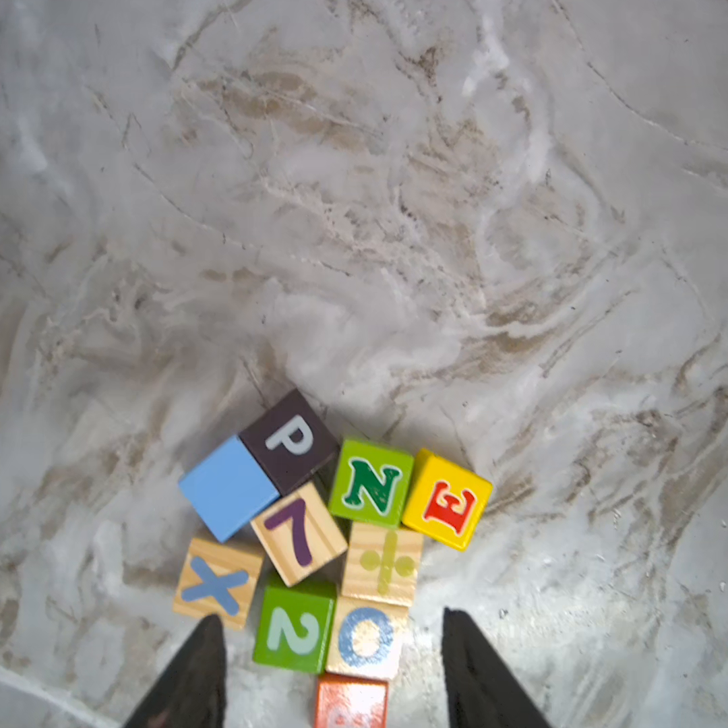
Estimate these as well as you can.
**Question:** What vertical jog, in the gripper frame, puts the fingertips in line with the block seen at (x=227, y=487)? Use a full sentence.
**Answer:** The gripper's vertical error to the block seen at (x=227, y=487), expressed in its own frame, is 1.2 inches down.

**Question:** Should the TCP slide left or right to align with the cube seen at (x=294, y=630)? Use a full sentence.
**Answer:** The cube seen at (x=294, y=630) is positioned to the gripper's left.

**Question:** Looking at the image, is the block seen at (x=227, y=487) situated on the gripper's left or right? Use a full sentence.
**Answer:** Measured against the claw, the block seen at (x=227, y=487) lies left.

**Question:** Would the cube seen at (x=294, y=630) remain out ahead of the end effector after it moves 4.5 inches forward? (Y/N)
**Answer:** N

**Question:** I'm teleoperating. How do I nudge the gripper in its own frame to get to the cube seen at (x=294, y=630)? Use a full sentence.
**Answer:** Measured from the fingertips in gripper coordinates, the cube seen at (x=294, y=630) lies 0.7 inches left, 3.1 inches down and 2.3 inches forward.

